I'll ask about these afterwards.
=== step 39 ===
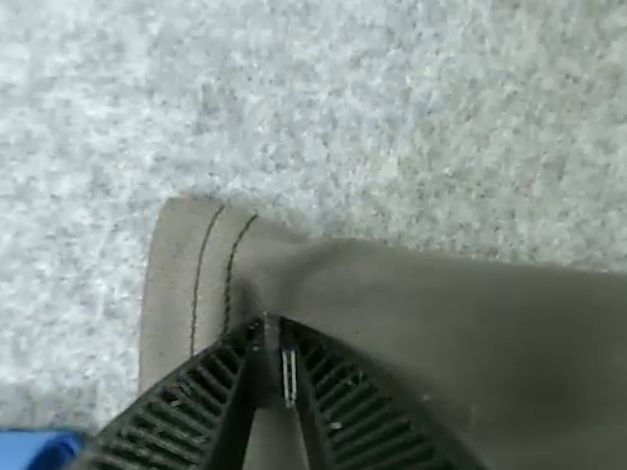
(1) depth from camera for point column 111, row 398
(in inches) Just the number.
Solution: 5.0
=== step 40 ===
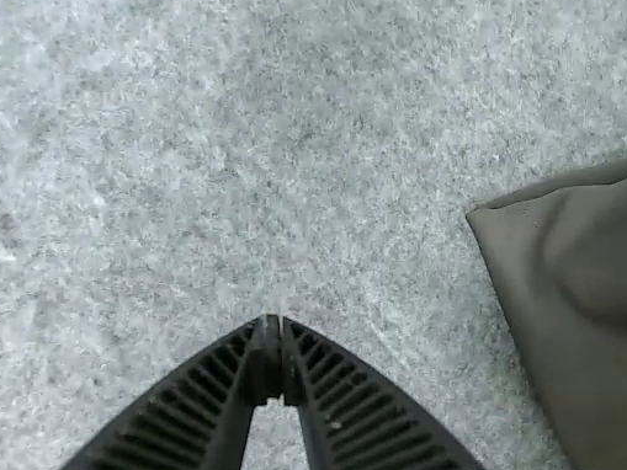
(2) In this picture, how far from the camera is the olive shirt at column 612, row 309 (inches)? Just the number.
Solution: 9.2
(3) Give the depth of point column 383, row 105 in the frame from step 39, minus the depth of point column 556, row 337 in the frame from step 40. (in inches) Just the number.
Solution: -4.7
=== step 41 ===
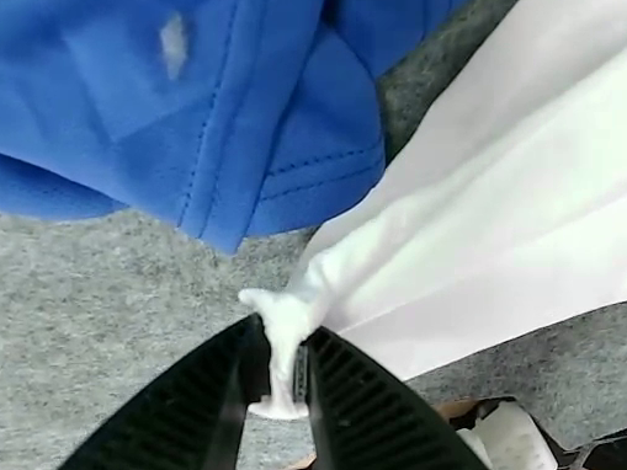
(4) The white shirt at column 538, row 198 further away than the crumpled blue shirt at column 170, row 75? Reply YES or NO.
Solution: YES.
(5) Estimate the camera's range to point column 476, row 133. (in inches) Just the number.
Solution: 5.8
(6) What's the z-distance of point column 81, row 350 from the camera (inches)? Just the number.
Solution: 7.3
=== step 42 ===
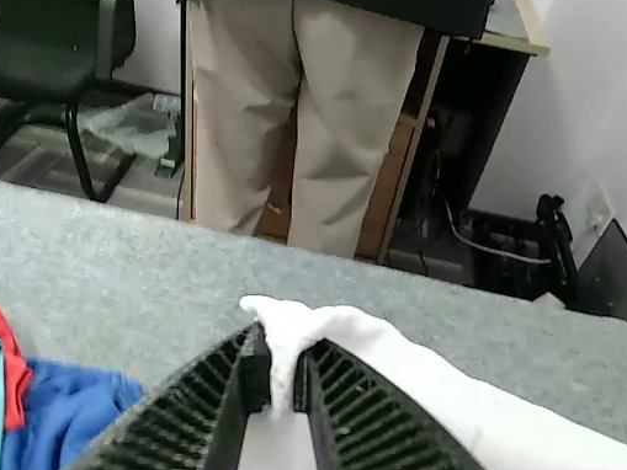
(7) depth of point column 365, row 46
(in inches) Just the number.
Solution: 28.1
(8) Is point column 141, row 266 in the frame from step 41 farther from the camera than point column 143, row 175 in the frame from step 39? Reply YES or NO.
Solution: YES.
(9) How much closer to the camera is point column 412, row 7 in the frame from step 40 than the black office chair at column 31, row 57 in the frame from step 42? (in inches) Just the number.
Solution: 48.2
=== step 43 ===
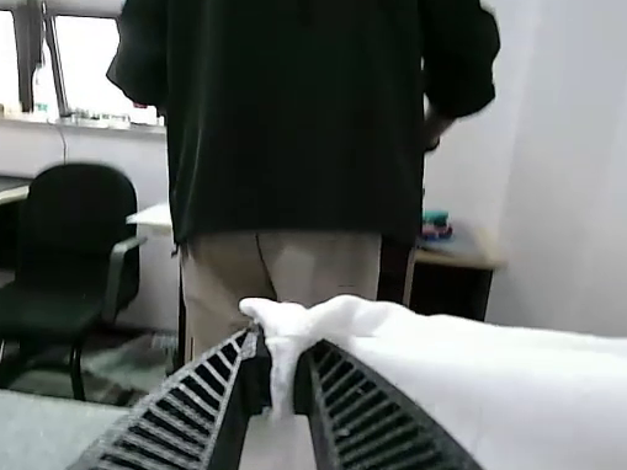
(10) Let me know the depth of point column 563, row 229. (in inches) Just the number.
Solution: 58.8
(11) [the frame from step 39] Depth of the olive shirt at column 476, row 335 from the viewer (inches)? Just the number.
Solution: 4.8
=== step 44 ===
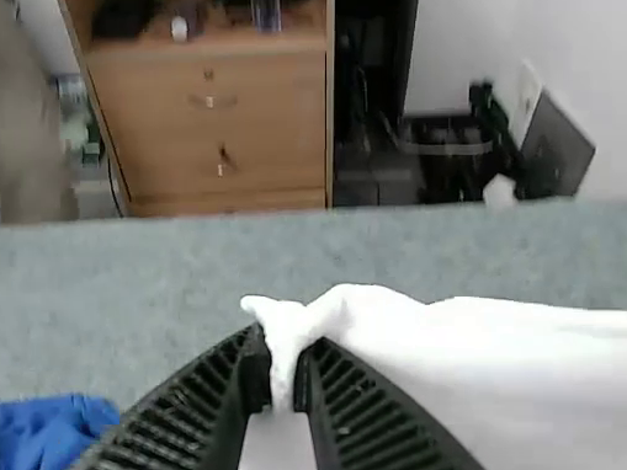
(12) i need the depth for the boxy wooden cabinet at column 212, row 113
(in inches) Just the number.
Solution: 48.4
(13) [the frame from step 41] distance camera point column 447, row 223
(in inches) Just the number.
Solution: 6.1
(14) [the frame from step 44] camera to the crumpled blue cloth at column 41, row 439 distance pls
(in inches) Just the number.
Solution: 16.3
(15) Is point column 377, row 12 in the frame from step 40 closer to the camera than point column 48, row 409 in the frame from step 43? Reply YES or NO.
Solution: YES.
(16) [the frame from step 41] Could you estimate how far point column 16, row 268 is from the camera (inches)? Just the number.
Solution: 6.3
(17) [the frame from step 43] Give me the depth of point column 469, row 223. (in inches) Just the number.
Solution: 71.9
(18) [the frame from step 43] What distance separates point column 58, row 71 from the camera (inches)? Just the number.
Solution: 93.6
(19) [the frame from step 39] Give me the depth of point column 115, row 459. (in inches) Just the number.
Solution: 3.3
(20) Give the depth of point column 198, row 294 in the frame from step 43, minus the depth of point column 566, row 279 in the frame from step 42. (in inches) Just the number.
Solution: -22.5
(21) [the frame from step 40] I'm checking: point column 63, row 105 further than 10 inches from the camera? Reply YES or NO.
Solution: NO.
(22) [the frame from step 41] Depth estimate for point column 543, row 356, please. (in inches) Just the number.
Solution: 9.1
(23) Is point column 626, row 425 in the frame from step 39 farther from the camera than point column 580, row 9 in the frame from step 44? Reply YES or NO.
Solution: NO.
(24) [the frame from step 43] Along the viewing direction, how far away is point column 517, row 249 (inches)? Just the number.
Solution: 67.4
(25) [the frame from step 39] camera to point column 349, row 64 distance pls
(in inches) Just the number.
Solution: 4.5
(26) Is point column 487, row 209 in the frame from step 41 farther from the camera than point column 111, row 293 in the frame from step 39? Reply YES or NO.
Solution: YES.
